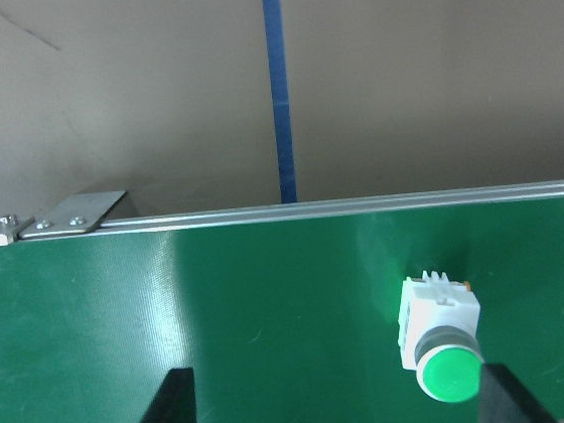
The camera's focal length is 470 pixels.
- Looking at this photo, is point (x=197, y=65) or the button at (x=441, y=335) farther from where the picture was taken?
- point (x=197, y=65)
- Looking at this photo, what's the depth of point (x=6, y=413)?
- 255 mm
- Tell me which of point (x=275, y=136) and point (x=43, y=282) is more distant from the lens.
- point (x=275, y=136)
- is point (x=533, y=110) closer than 120 mm to the camera
Return a boolean.
- false
- How far from the camera would you say point (x=336, y=341) is?
- 253 mm
- In this photo, does point (x=183, y=287) lie less than 100 mm from the point the shot was taken from? Return a boolean.
- false
